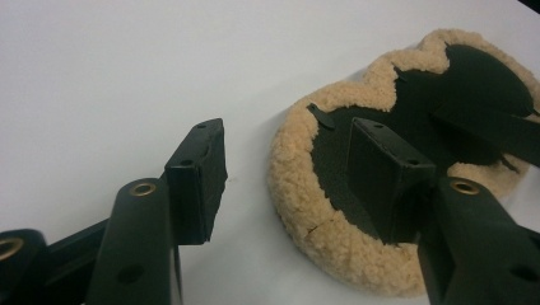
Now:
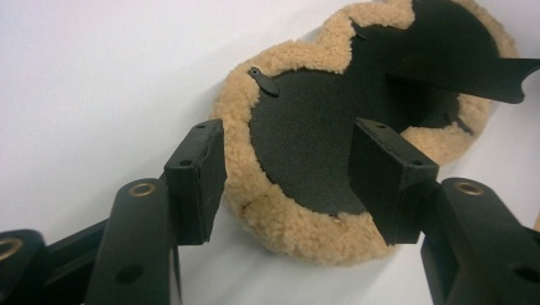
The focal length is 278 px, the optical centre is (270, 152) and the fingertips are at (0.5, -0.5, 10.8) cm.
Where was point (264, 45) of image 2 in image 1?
[318, 84]
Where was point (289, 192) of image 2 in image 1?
[352, 219]
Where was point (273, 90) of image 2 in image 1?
[330, 124]
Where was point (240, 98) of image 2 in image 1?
[302, 130]
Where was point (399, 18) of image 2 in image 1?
[435, 64]
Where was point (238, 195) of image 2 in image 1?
[305, 218]
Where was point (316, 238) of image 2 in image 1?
[381, 264]
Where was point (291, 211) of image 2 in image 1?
[355, 237]
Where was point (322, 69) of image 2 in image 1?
[372, 107]
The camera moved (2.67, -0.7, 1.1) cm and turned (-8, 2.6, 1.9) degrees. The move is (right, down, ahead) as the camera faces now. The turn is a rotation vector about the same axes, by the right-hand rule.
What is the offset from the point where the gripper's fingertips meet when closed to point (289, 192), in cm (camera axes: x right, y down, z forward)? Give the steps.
Same point in image 1: (352, 219)
Lens distortion: small
With the camera's turn undone = (352, 219) rotated by (8, -2.6, -1.9) degrees = (338, 176)
Parallax in x = 338 - 289 = 49 px
Pixels from centre = 338 - 270 = 68 px
Depth = (focal length × move right - pixels from centre × move ahead) / parallax = (278 × 2.67 - 68 × 1.1) / 49 = (742.26 - 74.8) / 49 = 667.46 / 49 = 13.6 cm
Right of the camera = (x - centre x) × depth / focal length = (289 - 270) × 13.6 / 278 = 0.9 cm
Down from the camera = (y - centre y) × depth / focal length = (192 - 152) × 13.6 / 278 = 2.0 cm
From the fingertips = (right, down, depth) - fingertips = (0.9, 2.0, 13.6) - (0.5, -0.5, 10.8) = (0.4, 2.5, 2.8) cm
Between the fingers? no
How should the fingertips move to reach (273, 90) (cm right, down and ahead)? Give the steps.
Same point in image 1: (330, 124)
Lens distortion: small
With the camera's turn undone = (330, 124) rotated by (8, -2.6, -1.9) degrees = (317, 83)
Parallax in x = 317 - 273 = 44 px
Pixels from centre = 317 - 270 = 47 px
Depth = (focal length × move right - pixels from centre × move ahead) / parallax = (278 × 2.67 - 47 × 1.1) / 44 = (742.26 - 51.7) / 44 = 690.56 / 44 = 15.7 cm
Right of the camera = (x - centre x) × depth / focal length = (273 - 270) × 15.7 / 278 = 0.2 cm
Down from the camera = (y - centre y) × depth / focal length = (90 - 152) × 15.7 / 278 = -3.5 cm
From the fingertips = (right, down, depth) - fingertips = (0.2, -3.5, 15.7) - (0.5, -0.5, 10.8) = (-0.3, -3.0, 4.9) cm
Between the fingers? no
